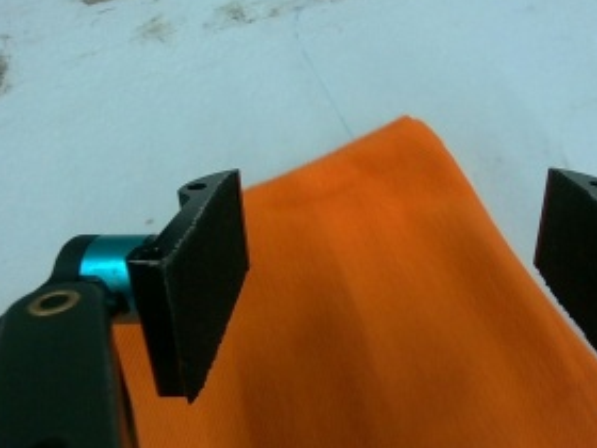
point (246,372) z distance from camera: 13 cm
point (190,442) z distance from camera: 12 cm
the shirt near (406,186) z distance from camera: 15 cm
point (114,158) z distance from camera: 18 cm
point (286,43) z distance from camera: 20 cm
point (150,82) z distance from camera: 20 cm
